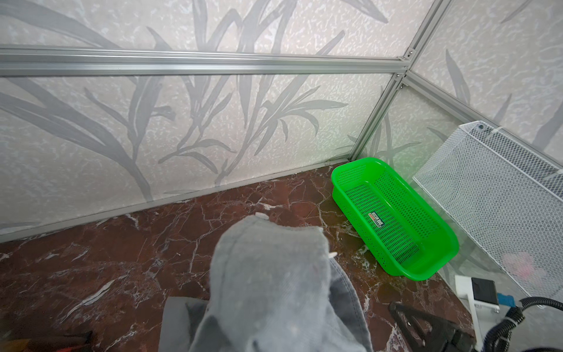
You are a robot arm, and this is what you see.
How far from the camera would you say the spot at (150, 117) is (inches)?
17.7in.
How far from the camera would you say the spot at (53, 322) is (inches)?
15.8in.
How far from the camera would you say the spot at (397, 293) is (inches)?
21.9in.
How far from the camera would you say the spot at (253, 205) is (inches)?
25.6in.
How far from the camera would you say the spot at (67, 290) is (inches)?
17.2in.
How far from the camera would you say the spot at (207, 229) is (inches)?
22.6in.
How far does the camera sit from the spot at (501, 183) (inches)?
17.9in.
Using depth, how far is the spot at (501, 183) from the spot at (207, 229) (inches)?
29.2in.
